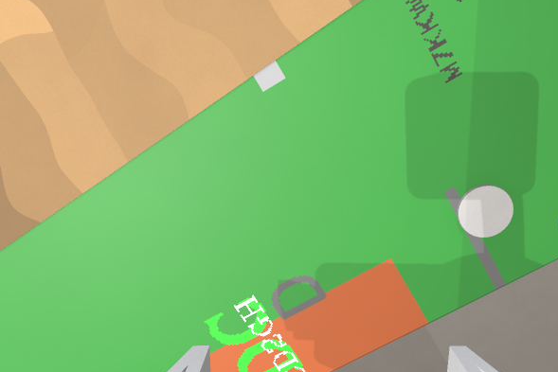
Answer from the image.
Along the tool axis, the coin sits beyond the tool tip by 5 centimeters.
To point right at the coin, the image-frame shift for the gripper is up.
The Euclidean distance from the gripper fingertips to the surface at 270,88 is 9 centimeters.
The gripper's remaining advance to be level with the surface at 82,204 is 6 centimeters.
